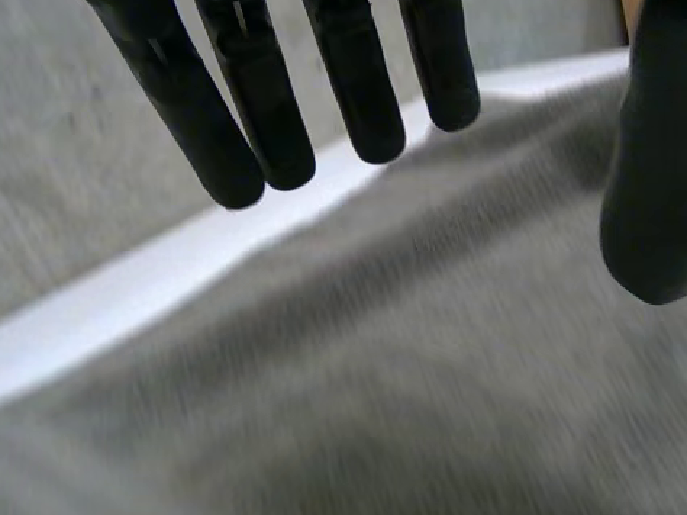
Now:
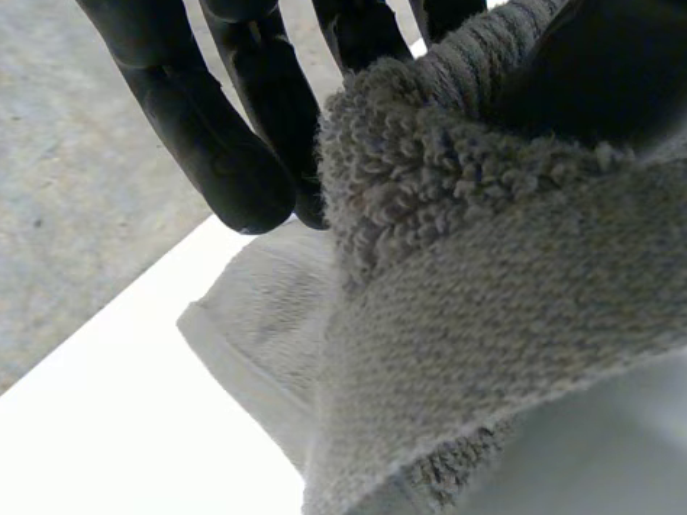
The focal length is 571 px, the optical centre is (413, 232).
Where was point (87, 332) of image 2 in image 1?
out of view
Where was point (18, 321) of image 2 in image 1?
out of view
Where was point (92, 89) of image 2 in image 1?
out of view
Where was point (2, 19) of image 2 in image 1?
out of view
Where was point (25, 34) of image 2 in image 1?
out of view
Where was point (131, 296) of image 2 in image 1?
out of view
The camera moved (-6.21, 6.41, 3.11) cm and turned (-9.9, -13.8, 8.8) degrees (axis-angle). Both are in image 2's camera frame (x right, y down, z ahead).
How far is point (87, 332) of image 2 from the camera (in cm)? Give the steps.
Same point in image 1: out of view, so can't triangulate
Depth by eye ≈ 52.5 cm
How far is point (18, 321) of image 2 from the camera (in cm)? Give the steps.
Same point in image 1: out of view, so can't triangulate
Depth by eye ≈ 53.4 cm
